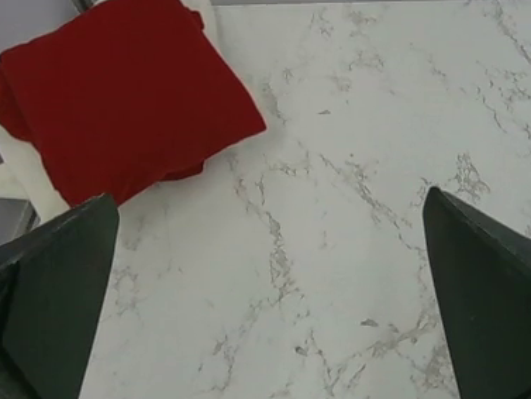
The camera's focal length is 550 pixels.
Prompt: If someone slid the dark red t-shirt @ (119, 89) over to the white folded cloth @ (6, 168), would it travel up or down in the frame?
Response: down

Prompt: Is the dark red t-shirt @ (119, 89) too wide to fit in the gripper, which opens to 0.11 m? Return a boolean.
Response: true

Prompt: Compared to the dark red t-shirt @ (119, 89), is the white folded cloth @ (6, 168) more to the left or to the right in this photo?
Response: left

